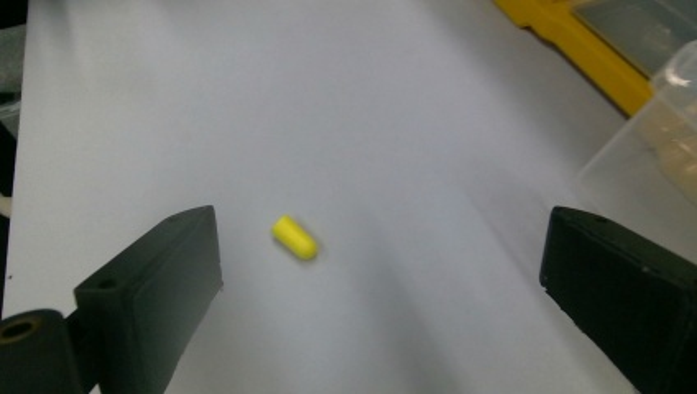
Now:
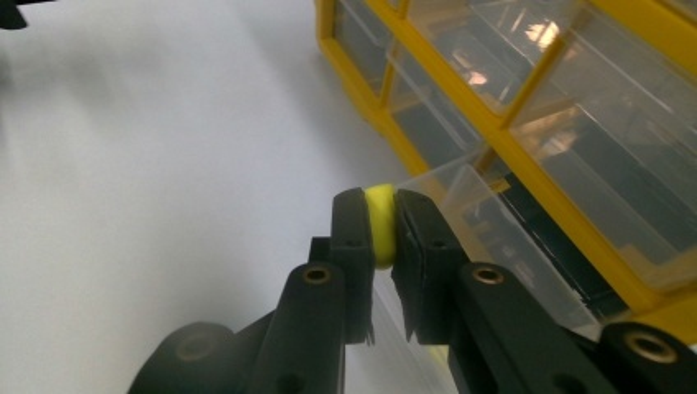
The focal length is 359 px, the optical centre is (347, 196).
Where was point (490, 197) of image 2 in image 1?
out of view
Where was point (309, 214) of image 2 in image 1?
[462, 137]
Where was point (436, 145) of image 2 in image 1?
[681, 27]
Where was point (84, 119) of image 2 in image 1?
[165, 21]
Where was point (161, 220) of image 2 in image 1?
[262, 137]
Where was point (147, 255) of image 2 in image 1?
[245, 179]
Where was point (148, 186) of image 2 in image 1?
[243, 96]
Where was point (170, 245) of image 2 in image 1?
[275, 168]
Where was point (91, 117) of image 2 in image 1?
[172, 20]
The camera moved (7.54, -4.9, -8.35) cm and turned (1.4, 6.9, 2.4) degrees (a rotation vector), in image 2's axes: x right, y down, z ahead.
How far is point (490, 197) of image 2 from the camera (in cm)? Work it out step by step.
Same point in image 1: out of view, so can't triangulate
Depth by eye ~ 21.8 cm
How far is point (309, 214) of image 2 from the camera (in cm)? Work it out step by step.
Same point in image 1: (462, 137)
Lens distortion: small
With the camera's turn undone = (462, 137) rotated by (-1.4, -6.9, -2.4) degrees = (413, 144)
Disparity in x = 413 - 309 = 104 px
Pixels from centre = 413 - 347 = 66 px
Depth = (focal length * move right - pixels from centre * move ahead) / disparity = (359 * 7.54 - 66 * (-8.35)) / 104 = (2706.86 - (-551.1)) / 104 = 3257.96 / 104 = 31.3 cm
